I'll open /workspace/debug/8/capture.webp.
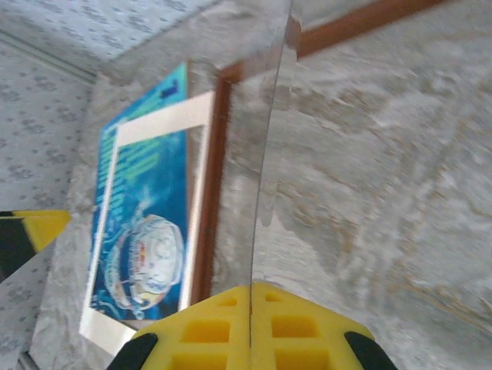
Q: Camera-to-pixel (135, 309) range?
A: 44.8 centimeters
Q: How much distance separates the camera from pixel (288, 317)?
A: 7.1 centimeters
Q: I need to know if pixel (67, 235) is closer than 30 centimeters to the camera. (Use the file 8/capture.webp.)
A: No
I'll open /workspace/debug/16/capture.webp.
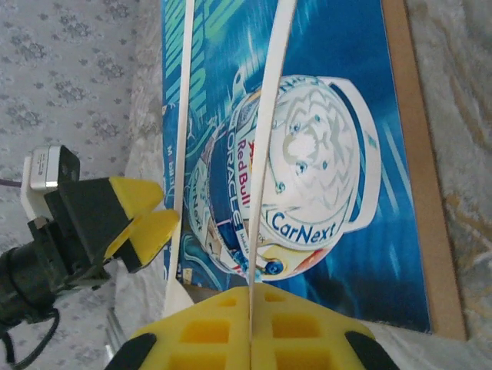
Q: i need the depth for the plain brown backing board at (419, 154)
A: 12.9 centimeters
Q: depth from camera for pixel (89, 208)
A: 20.3 centimeters
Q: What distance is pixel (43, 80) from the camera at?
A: 51.7 centimeters
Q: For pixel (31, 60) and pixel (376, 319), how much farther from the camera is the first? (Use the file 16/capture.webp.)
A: 36.5 centimeters
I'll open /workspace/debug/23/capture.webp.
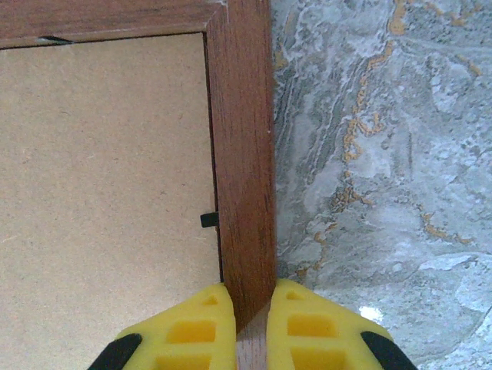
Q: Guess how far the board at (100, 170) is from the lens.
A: 9.9 centimeters
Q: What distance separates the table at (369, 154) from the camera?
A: 8.8 centimeters
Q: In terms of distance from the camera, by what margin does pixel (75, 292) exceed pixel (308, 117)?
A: 2.4 centimeters
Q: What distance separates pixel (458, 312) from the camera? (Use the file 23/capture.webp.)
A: 9.6 centimeters
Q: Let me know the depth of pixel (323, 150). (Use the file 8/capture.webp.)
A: 30.3 centimeters
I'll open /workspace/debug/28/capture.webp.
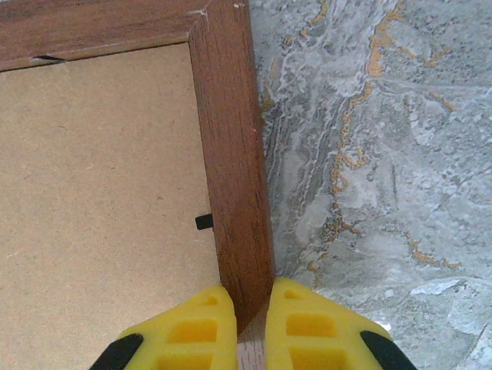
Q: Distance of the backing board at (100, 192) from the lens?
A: 10.2 centimeters
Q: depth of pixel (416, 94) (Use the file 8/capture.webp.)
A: 25.6 centimeters
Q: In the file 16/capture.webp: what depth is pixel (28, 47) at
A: 50.0 centimeters
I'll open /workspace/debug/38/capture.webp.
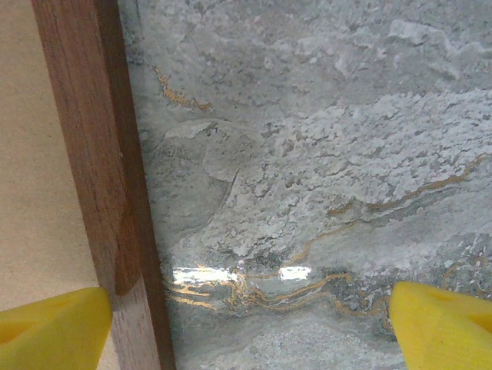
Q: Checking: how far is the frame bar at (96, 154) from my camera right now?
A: 8.6 centimeters
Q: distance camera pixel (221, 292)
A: 11.4 centimeters
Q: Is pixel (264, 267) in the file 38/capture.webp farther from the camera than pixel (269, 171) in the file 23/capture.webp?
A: Yes
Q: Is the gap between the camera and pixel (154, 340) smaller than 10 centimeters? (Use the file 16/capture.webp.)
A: Yes
